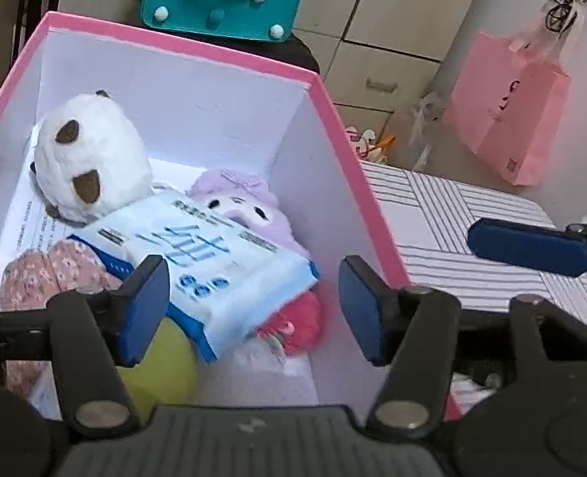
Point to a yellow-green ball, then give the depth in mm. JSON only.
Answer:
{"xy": [165, 362], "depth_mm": 217}

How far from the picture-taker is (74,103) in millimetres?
290

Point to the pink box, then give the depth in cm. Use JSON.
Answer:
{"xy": [175, 53], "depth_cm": 33.5}

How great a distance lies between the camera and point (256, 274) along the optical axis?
26.0cm

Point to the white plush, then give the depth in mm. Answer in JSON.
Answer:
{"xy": [89, 155], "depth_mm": 285}

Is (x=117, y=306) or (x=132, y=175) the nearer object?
(x=117, y=306)

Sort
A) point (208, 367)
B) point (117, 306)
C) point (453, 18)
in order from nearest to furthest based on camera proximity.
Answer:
1. point (117, 306)
2. point (208, 367)
3. point (453, 18)

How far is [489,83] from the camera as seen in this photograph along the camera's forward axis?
3.632 feet

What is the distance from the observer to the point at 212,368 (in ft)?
0.916

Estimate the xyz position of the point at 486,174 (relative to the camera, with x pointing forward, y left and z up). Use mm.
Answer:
(1198, -479, 144)

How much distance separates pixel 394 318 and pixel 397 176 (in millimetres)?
432

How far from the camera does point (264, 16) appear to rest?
0.905 meters

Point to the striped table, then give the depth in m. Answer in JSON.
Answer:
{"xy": [434, 217], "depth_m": 0.501}

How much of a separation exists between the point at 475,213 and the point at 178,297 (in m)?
0.397

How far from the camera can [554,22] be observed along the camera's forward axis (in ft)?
3.159

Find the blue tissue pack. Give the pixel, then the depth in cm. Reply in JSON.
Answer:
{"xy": [202, 273], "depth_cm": 25.2}

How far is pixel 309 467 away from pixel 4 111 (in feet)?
0.824

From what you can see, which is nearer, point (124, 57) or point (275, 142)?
point (124, 57)

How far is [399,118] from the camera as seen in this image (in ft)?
4.676

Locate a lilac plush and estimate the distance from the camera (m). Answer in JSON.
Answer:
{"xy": [243, 200], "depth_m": 0.344}

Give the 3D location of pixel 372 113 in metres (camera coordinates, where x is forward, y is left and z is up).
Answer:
(1.435, -0.232, 0.356)

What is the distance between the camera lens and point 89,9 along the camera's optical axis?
3.127 feet

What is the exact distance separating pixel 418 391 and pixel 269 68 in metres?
0.324
